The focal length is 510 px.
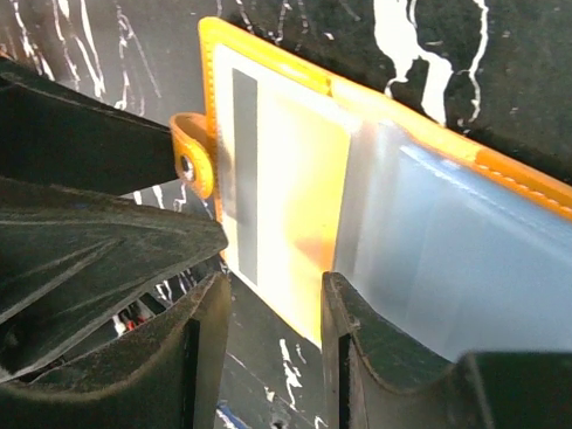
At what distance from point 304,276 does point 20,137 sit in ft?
0.363

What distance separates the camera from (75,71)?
0.295 metres

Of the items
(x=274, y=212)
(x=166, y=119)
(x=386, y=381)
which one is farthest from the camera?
(x=166, y=119)

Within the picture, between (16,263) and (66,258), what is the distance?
0.013 meters

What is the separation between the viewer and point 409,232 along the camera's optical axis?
0.121 metres

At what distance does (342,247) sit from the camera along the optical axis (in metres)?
0.145

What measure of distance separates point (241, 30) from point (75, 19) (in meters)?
0.155

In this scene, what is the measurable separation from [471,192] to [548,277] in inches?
0.86

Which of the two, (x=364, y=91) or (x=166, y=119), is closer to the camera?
(x=364, y=91)

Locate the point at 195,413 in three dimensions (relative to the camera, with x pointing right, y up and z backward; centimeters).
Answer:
(-1.8, -4.0, -10.2)

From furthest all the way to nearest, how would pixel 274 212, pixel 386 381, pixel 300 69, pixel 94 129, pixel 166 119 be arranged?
pixel 166 119 > pixel 94 129 > pixel 274 212 > pixel 300 69 > pixel 386 381

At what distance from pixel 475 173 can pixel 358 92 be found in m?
0.036

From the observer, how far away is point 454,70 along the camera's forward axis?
10.5 centimetres

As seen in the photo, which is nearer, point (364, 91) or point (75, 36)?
point (364, 91)

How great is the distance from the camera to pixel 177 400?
0.087 metres

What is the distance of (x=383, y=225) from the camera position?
5.04 inches

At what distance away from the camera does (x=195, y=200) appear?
23.7 cm

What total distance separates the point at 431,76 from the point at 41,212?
0.104 m

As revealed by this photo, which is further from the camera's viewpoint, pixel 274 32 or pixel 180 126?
pixel 180 126

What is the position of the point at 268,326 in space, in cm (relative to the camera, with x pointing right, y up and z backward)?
(-0.8, -5.0, -22.6)

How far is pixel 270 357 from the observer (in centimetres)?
23.8

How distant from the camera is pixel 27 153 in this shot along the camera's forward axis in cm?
18.4

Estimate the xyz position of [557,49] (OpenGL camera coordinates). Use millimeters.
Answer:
(47, 29, -87)
